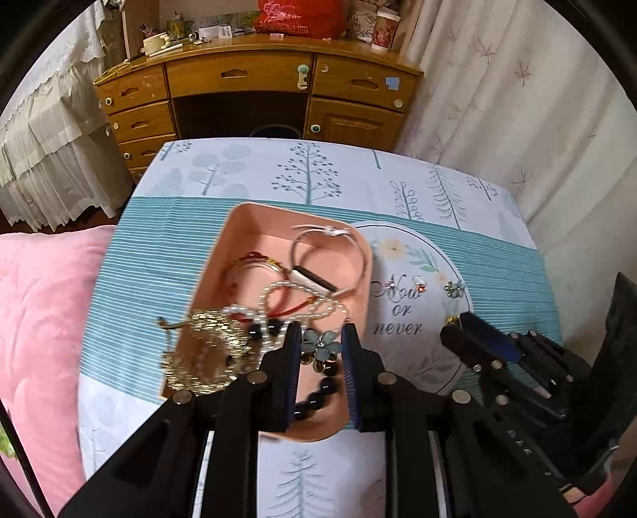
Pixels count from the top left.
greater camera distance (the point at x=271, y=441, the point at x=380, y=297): point at x=380, y=297
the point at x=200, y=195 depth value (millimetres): 264
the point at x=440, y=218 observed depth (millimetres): 300
